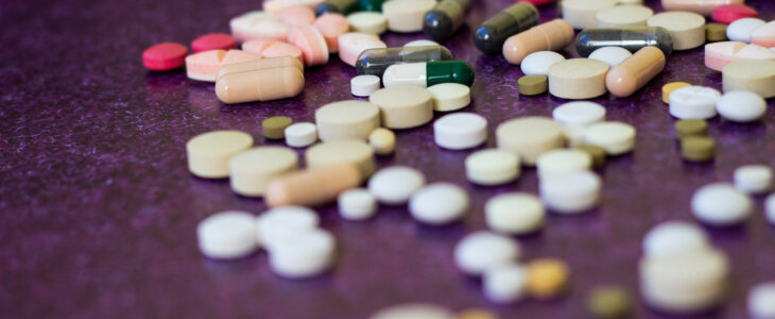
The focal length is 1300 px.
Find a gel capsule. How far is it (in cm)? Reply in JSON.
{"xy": [624, 38], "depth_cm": 26.2}
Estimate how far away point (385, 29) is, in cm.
29.9
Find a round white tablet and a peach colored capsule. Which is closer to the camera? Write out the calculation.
Round white tablet: pixel (484, 252), depth ≈ 19.3 cm
Peach colored capsule: pixel (538, 40), depth ≈ 26.9 cm
Depths: 19.3 < 26.9
Closer to the camera: round white tablet
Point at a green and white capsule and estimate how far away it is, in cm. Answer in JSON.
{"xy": [428, 73], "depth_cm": 25.3}
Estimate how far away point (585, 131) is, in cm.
22.5
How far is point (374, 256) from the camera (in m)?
0.202
